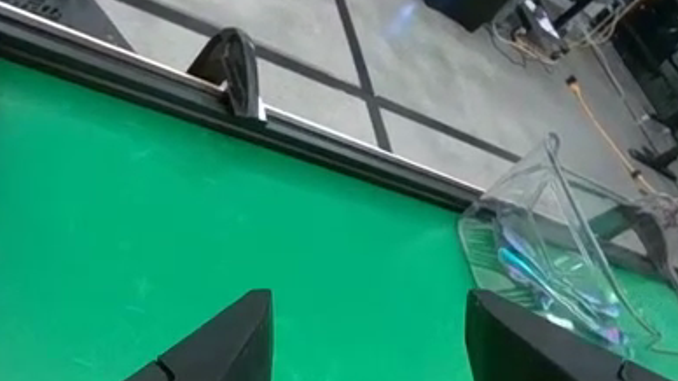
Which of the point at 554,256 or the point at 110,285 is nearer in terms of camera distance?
the point at 110,285

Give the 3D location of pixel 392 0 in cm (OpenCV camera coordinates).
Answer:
(27.1, -98.2, 299.6)

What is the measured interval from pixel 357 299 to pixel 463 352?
9.7 centimetres

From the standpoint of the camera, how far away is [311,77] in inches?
82.29

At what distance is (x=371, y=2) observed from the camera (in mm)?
2803

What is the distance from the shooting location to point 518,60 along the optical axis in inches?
148.49

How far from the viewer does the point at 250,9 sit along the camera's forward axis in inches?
82.32

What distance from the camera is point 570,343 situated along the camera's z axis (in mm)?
81

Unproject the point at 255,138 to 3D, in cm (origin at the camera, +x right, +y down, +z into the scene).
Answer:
(-5.6, -3.4, 37.7)

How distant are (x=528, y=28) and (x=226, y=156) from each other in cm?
421.3

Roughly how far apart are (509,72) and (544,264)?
3.298m

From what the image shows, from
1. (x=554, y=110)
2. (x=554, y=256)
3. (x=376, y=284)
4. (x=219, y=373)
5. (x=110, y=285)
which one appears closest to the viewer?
(x=219, y=373)

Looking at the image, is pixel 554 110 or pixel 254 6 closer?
pixel 254 6

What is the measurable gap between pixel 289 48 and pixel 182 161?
1853 mm

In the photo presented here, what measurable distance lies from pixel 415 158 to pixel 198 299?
6.527ft

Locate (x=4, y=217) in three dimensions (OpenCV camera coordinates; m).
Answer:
(-0.149, 0.012, 0.243)

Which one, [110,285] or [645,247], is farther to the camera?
[645,247]

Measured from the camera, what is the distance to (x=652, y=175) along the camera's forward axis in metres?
4.244

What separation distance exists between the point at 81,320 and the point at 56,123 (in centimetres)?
11.0

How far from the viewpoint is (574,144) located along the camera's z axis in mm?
3542

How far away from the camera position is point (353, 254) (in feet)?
1.256

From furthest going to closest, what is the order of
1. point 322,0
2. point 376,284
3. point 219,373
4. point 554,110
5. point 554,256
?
point 554,110
point 322,0
point 554,256
point 376,284
point 219,373

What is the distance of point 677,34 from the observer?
5155 millimetres
